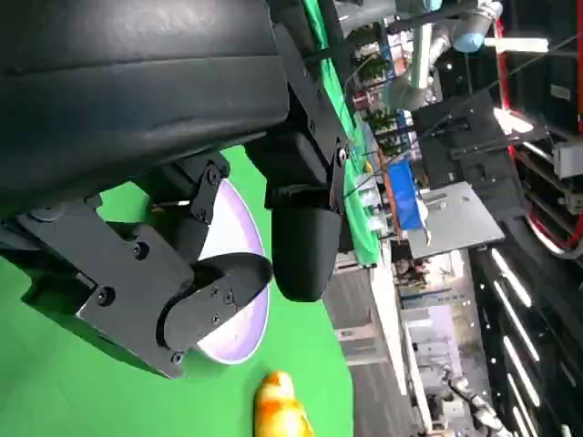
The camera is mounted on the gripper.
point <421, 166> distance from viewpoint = 2.61m
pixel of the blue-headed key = Not in frame
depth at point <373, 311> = 1.38m
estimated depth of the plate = 0.40m
